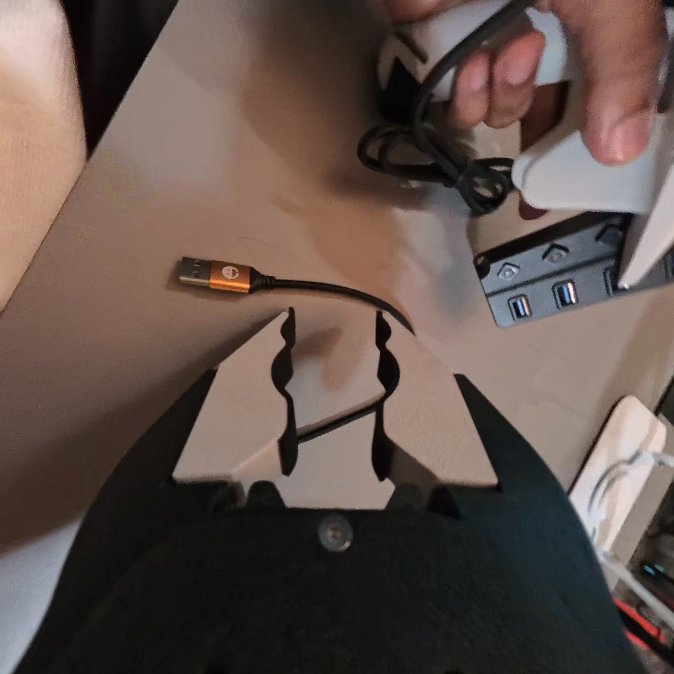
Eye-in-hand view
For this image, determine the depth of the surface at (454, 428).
roughly 7.4 cm
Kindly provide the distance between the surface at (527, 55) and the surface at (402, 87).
roughly 5.1 cm
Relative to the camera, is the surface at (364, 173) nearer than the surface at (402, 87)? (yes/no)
no
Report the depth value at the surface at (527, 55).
roughly 10.2 cm
